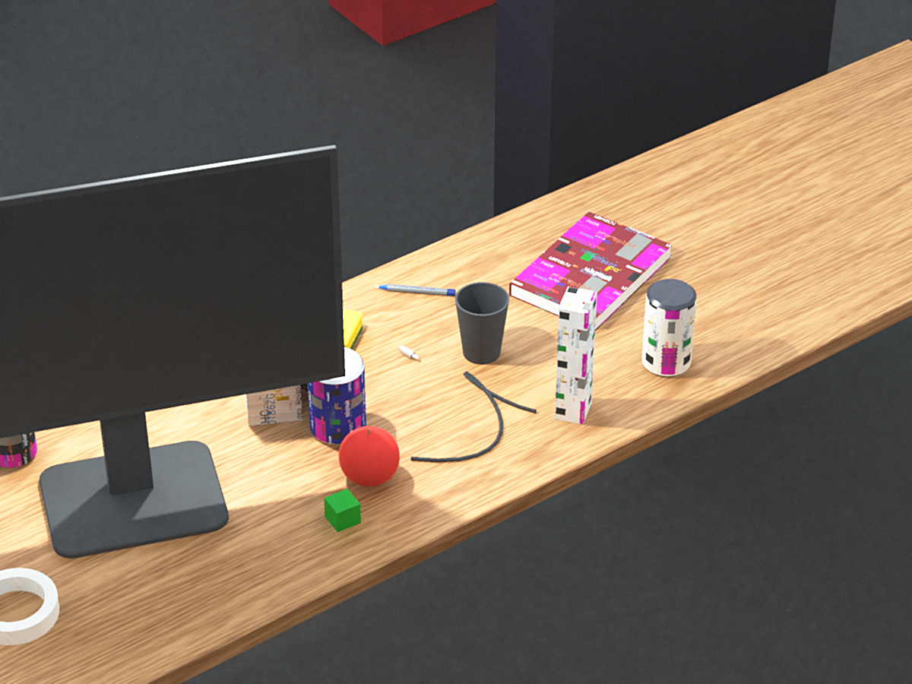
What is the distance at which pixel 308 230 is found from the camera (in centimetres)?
276.7

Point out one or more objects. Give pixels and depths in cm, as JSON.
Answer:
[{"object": "can", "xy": [669, 327], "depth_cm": 309.0}, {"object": "monitor", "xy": [163, 327], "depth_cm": 279.7}]

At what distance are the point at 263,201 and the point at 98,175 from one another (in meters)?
2.31

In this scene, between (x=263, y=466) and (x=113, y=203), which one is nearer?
(x=113, y=203)

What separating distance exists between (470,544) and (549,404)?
103.9cm

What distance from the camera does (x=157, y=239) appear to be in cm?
271.6

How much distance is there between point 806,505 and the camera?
417.9cm

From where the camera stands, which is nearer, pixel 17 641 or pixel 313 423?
pixel 17 641

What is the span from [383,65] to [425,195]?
51.1 centimetres

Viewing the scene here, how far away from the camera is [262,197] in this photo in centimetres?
271.9

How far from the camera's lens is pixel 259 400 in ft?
9.99

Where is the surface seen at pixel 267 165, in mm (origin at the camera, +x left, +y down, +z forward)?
(216, -203, 2694)

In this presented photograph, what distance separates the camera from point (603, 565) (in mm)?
4063

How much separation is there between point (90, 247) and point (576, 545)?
63.27 inches

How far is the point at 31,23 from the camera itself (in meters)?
5.43

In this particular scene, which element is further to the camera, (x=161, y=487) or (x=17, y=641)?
(x=161, y=487)

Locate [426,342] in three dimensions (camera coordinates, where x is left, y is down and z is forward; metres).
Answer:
(0.040, 0.001, 3.205)

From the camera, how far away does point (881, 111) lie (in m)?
3.64
